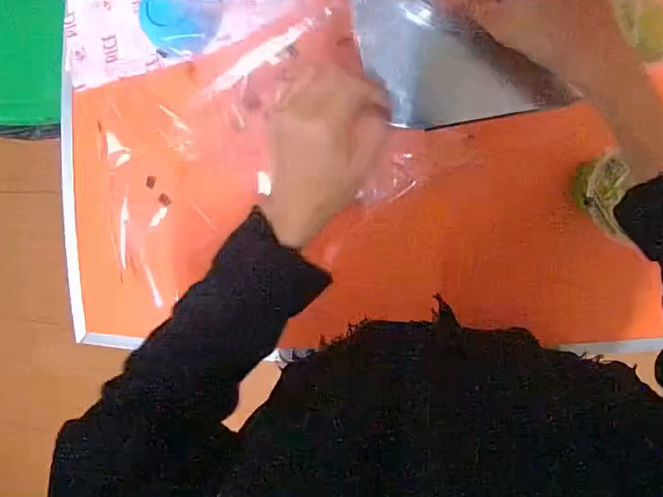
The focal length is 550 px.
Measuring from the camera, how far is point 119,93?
21.46 inches

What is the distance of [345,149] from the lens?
350 millimetres

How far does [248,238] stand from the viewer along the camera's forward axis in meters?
0.40

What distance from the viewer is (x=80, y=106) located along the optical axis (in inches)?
21.72

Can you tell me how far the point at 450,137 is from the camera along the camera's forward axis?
0.54 metres

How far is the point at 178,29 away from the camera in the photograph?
52.9 centimetres

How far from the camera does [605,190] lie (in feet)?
1.43

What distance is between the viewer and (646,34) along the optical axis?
40.8 centimetres

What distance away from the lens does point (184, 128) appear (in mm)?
552
